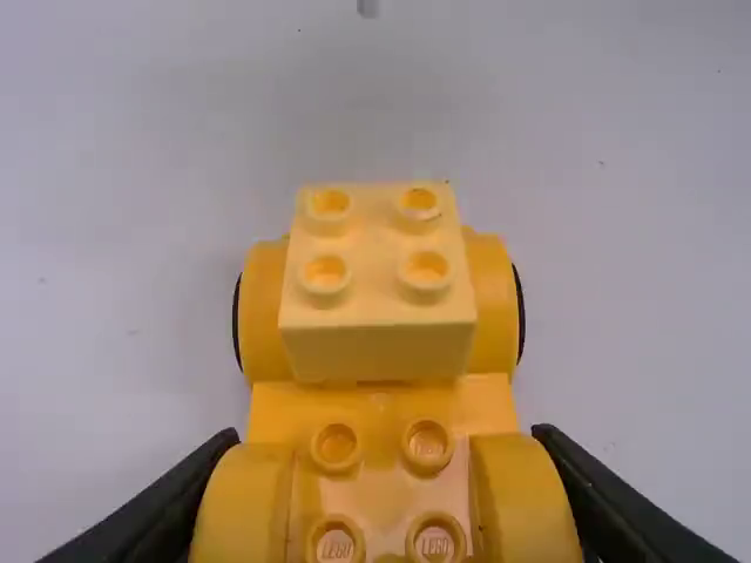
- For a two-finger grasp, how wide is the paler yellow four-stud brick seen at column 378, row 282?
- Side to side, the width of the paler yellow four-stud brick seen at column 378, row 282 is about 3.2 cm.
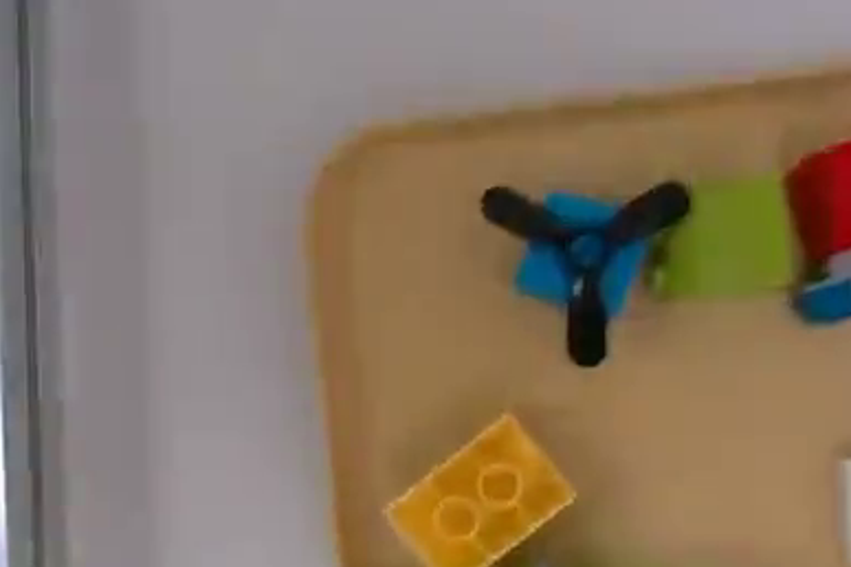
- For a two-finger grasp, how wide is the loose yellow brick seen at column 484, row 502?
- Side to side, the width of the loose yellow brick seen at column 484, row 502 is about 3.4 cm.
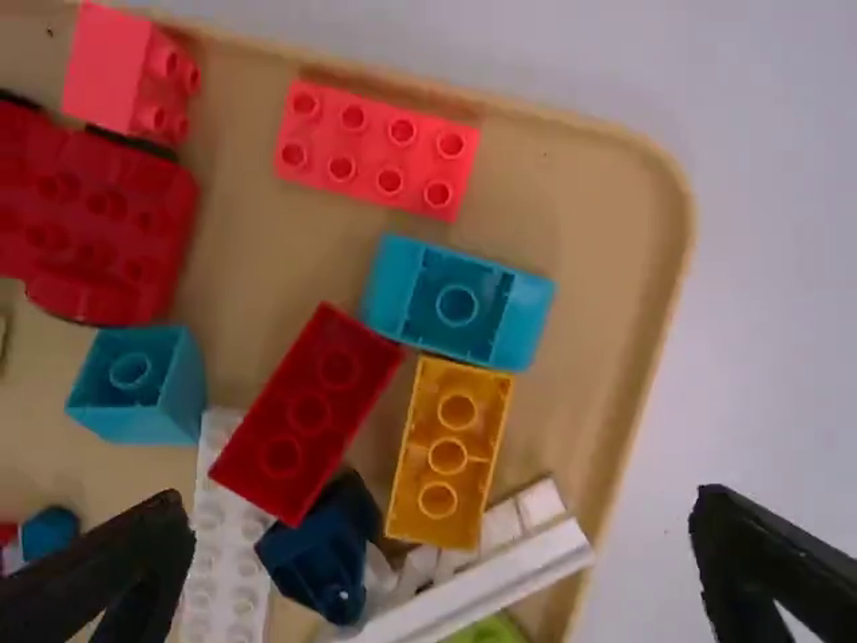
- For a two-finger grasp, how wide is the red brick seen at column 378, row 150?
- Side to side, the width of the red brick seen at column 378, row 150 is about 3.2 cm.
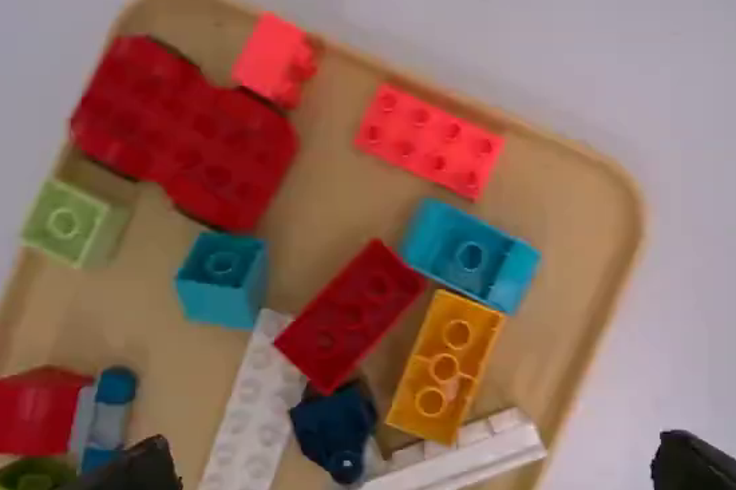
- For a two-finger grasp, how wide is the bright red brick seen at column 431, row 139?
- Side to side, the width of the bright red brick seen at column 431, row 139 is about 3.3 cm.
